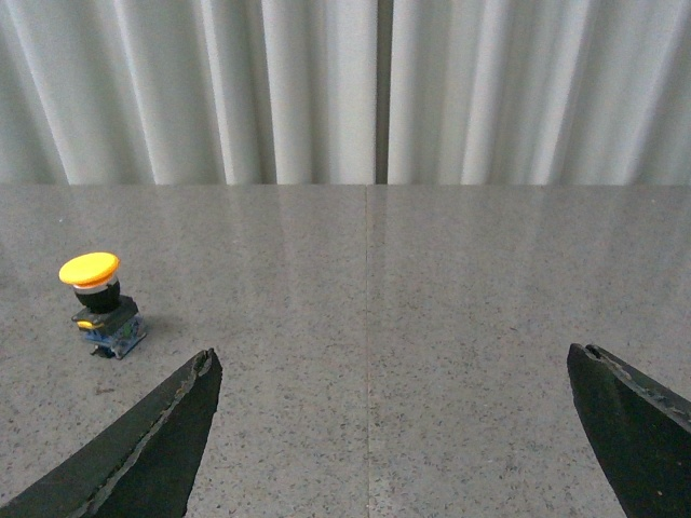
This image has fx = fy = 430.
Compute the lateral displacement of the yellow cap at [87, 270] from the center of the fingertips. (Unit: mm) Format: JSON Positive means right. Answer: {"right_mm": -192}
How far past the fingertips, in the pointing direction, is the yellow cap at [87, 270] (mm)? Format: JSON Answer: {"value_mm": 184}
